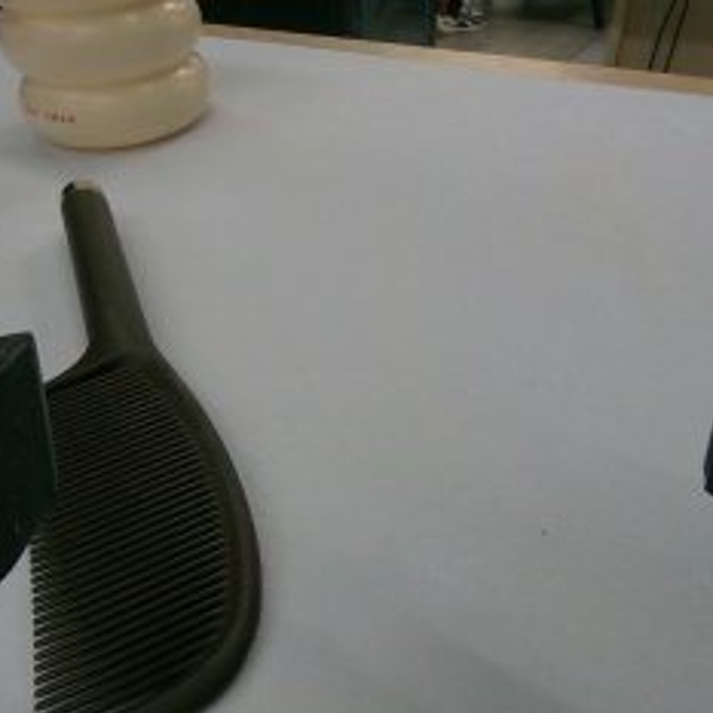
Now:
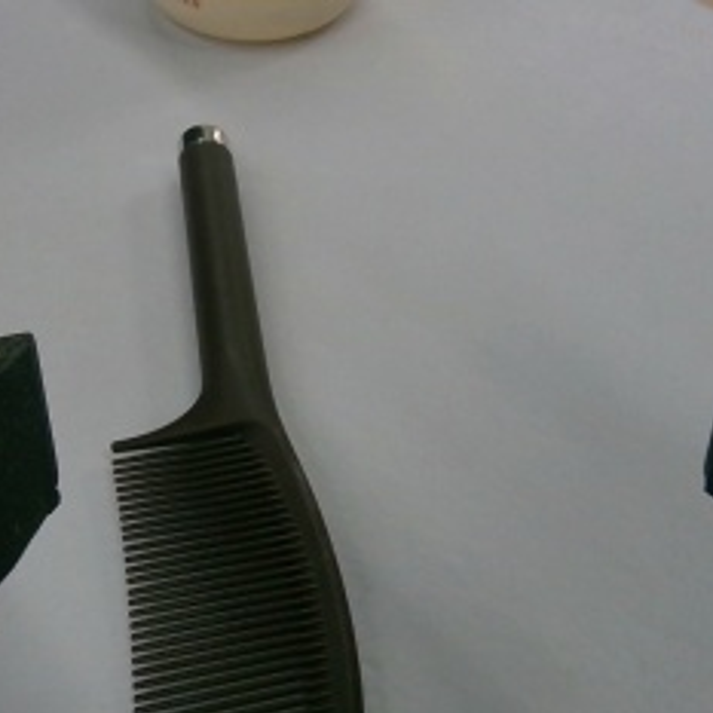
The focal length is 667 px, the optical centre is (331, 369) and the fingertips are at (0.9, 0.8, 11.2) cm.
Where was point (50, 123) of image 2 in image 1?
out of view
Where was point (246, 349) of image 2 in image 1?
[125, 311]
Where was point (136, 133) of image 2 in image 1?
[24, 214]
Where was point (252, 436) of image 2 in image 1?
[136, 366]
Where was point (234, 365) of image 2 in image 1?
[112, 319]
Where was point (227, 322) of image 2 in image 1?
[107, 296]
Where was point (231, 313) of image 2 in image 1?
[109, 290]
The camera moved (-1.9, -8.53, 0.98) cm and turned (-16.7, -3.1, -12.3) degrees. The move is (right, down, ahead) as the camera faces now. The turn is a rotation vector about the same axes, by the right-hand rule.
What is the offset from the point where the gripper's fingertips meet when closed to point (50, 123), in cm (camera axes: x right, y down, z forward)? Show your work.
In image 1: out of view, so can't triangulate
Estimated depth ≈ 25.5 cm
Right of the camera = (x - centre x) × depth / focal length = (50 - 331) × 25.5 / 667 = -10.7 cm
Down from the camera = (y - centre y) × depth / focal length = (123 - 369) × 25.5 / 667 = -9.4 cm
From the fingertips = (right, down, depth) - fingertips = (-10.7, -9.4, 25.5) - (0.9, 0.8, 11.2) = (-11.6, -10.2, 14.3) cm
Between the fingers? no
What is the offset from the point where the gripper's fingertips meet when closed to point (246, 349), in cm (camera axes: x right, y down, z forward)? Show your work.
In image 1: (125, 311)
Lens distortion: small
Without the rotation = (125, 311) rotated by (16.7, 3.1, 12.3) degrees = (189, 65)
Parallax in y = 65 - 349 = -284 px
Pixels from centre = 65 - 369 = -304 px
Depth = (focal length × move down - pixels from centre × move ahead) / parallax = (667 × (-8.53) - (-304) × 0.98) / (-284) = (-5689.51 - (-297.92)) / (-284) = -5391.59 / (-284) = 19.0 cm
Right of the camera = (x - centre x) × depth / focal length = (246 - 331) × 19.0 / 667 = -2.4 cm
Down from the camera = (y - centre y) × depth / focal length = (349 - 369) × 19.0 / 667 = -0.6 cm
From the fingertips = (right, down, depth) - fingertips = (-2.4, -0.6, 19.0) - (0.9, 0.8, 11.2) = (-3.3, -1.4, 7.8) cm
Between the fingers? no
